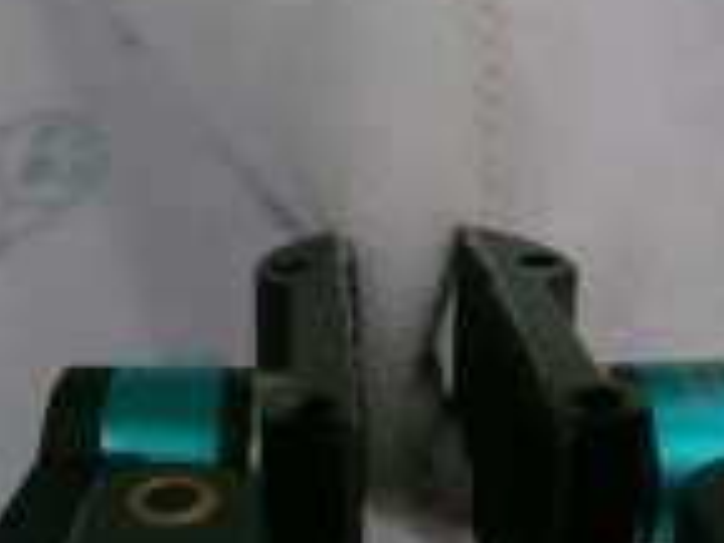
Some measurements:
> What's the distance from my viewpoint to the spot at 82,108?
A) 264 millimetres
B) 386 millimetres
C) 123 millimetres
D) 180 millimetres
D) 180 millimetres
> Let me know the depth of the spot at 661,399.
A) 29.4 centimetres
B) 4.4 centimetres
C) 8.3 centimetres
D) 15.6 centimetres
C) 8.3 centimetres
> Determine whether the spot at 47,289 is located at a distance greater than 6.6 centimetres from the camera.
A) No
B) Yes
B) Yes
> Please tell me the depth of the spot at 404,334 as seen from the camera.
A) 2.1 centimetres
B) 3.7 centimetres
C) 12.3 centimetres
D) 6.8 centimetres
C) 12.3 centimetres
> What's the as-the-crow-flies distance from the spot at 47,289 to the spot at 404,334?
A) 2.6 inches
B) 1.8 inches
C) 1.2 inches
A) 2.6 inches
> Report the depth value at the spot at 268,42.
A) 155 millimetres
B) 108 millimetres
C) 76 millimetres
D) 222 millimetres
A) 155 millimetres
